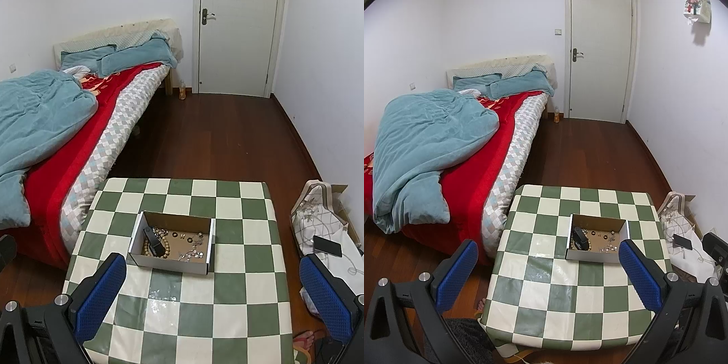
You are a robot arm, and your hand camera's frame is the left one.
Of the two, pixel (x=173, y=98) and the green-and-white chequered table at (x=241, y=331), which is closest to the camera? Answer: green-and-white chequered table at (x=241, y=331)
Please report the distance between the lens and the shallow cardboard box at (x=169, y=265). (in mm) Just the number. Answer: 434
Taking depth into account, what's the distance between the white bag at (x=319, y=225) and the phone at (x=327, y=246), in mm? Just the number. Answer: 110
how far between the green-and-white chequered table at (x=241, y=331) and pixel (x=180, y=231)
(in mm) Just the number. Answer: 292
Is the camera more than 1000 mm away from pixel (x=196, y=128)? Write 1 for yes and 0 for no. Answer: 1
